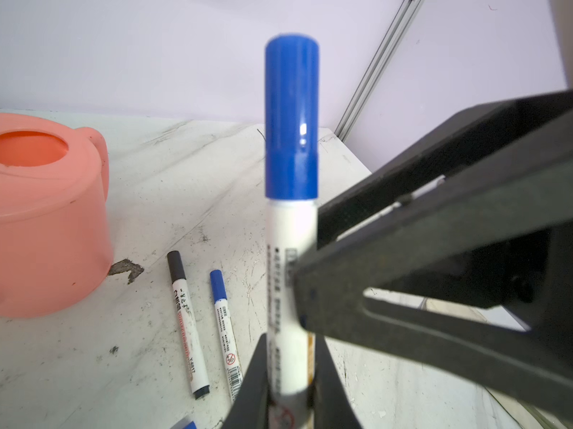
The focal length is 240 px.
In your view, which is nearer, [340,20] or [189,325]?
[189,325]

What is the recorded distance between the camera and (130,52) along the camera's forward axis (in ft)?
1.17

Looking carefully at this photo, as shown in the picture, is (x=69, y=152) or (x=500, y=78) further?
(x=500, y=78)

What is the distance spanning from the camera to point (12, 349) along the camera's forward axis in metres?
0.19

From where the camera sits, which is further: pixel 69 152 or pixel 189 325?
pixel 189 325

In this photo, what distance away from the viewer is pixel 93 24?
318 mm

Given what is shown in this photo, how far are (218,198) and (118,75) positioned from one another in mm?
229

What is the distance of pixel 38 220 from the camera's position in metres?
0.15

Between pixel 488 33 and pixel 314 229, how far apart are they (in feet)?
2.16

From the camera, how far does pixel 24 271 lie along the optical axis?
168 mm

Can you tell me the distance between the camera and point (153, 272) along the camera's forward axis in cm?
26.5

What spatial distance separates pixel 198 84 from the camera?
441 mm

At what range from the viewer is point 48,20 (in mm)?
296

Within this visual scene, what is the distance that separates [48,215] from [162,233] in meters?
0.15

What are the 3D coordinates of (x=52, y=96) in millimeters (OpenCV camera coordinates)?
(-327, -154, 345)

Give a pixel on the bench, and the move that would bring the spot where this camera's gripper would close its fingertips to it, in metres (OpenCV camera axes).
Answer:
(67, 371), offset (-0.171, 0.064, 0.099)

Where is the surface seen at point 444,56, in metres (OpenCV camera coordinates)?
(0.354, -0.330, 0.523)

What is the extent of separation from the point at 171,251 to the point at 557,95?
300mm
